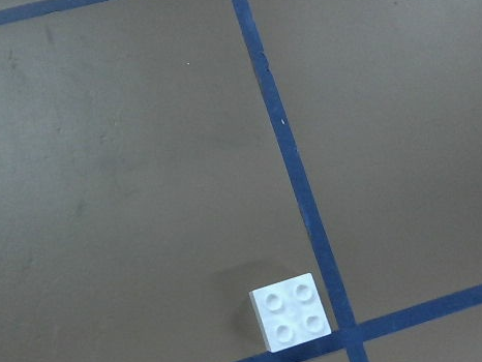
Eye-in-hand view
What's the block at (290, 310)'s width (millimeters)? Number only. 33
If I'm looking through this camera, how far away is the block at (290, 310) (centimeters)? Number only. 24.2
